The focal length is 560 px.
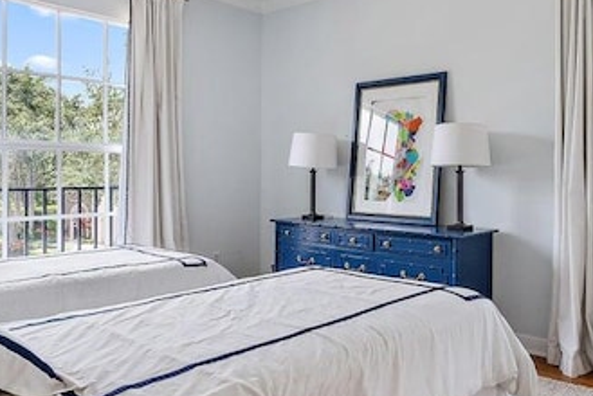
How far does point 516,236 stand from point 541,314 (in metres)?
0.51

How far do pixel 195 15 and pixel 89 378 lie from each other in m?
3.92

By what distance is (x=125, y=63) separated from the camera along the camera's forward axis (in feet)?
14.6

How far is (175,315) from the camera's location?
191 cm

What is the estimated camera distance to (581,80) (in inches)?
118

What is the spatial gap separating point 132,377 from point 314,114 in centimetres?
361

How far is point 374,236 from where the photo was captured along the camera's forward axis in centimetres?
364

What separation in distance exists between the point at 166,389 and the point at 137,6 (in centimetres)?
367

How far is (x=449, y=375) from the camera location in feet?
5.84

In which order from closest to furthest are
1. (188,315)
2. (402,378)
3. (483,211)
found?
(402,378)
(188,315)
(483,211)

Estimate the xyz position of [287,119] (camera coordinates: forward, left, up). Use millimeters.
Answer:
(5015, 57, 699)

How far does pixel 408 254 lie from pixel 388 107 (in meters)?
1.26

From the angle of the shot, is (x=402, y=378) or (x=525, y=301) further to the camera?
(x=525, y=301)

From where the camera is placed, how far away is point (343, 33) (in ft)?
14.8

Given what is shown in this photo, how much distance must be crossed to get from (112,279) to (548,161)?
256 centimetres

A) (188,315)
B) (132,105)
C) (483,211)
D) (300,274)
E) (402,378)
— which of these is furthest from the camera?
(132,105)

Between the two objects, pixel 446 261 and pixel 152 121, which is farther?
pixel 152 121

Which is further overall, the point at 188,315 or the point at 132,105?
the point at 132,105

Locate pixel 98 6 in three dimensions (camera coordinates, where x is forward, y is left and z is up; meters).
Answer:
(4.28, 1.39, 1.39)

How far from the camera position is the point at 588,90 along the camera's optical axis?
9.73ft

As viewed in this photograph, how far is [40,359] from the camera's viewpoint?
1.37 metres

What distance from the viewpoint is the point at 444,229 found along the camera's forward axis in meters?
3.59

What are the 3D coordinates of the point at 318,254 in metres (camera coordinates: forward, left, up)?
(3.99, -0.17, -0.40)
